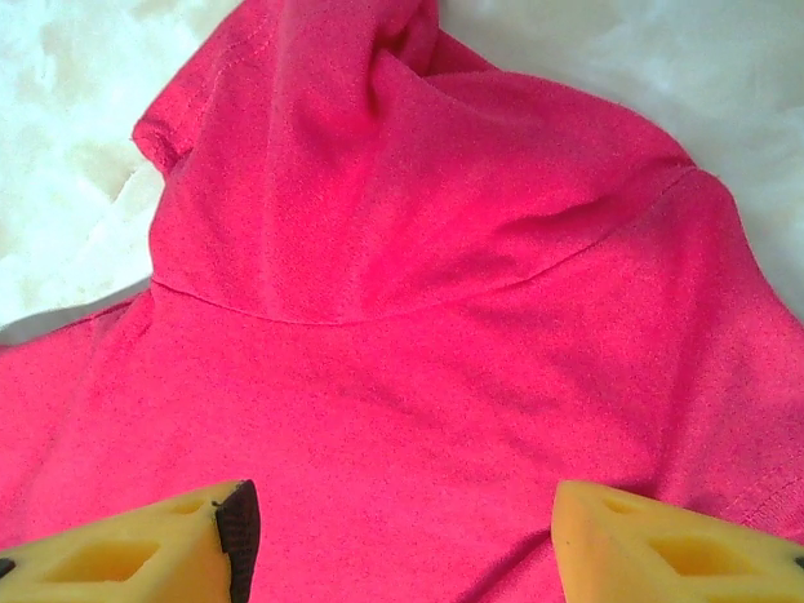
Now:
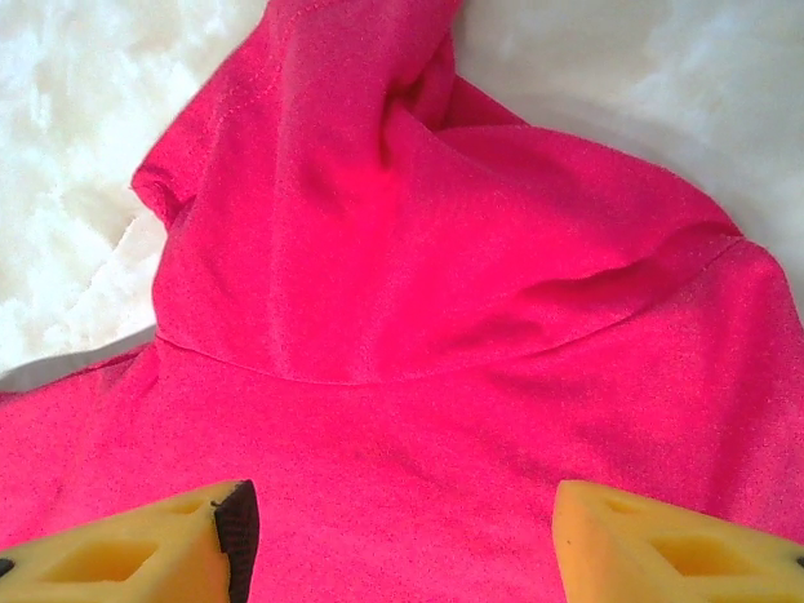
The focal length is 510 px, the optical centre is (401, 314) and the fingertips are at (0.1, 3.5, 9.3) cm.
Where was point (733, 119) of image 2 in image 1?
[690, 66]
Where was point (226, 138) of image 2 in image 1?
[224, 90]
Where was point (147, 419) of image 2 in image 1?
[140, 363]
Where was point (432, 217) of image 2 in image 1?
[416, 155]
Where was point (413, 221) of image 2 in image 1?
[398, 159]
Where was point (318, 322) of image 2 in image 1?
[307, 262]
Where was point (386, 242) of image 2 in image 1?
[372, 181]
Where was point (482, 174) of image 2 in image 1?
[461, 113]
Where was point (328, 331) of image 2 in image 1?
[317, 271]
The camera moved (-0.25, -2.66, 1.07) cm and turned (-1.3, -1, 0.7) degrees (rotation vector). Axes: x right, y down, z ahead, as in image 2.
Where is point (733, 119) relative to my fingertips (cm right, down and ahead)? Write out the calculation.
In image 1: (690, 66)
Lens distortion: small
Corrected for the turn = (690, 66) rotated by (1.3, 1, -0.7) degrees = (702, 45)
Shift in y = 45 - 119 = -74 px
Pixels from centre = 45 - 314 = -269 px
Depth = (focal length * move down - pixels from centre * move ahead) / shift = (510 * (-2.66) - (-269) * 1.07) / (-74) = (-1356.6 - (-287.83)) / (-74) = -1068.77 / (-74) = 14.4 cm
Right of the camera ≈ 9.5 cm
Down from the camera ≈ -5.6 cm
From the fingertips = (right, down, depth) - fingertips = (9.5, -5.6, 14.4) - (0.1, 3.5, 9.3) = (9.4, -9.1, 5.1) cm
Between the fingers? no
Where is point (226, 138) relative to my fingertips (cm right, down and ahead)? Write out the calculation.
In image 1: (224, 90)
Lens distortion: small
Corrected for the turn = (224, 90) rotated by (1.3, 1, -0.7) degrees = (229, 80)
Shift in y = 80 - 138 = -58 px
Pixels from centre = 80 - 314 = -234 px
Depth = (focal length * move down - pixels from centre * move ahead) / shift = (510 * (-2.66) - (-234) * 1.07) / (-58) = (-1356.6 - (-250.38)) / (-58) = -1106.22 / (-58) = 19.1 cm
Right of the camera = (x - centre x) * depth / focal length = (226 - 401) * 19.1 / 510 = -6.6 cm
Down from the camera = (y - centre y) * depth / focal length = (138 - 314) * 19.1 / 510 = -6.6 cm
From the fingertips = (right, down, depth) - fingertips = (-6.6, -6.6, 19.1) - (0.1, 3.5, 9.3) = (-6.7, -10.1, 9.8) cm
Between the fingers? no
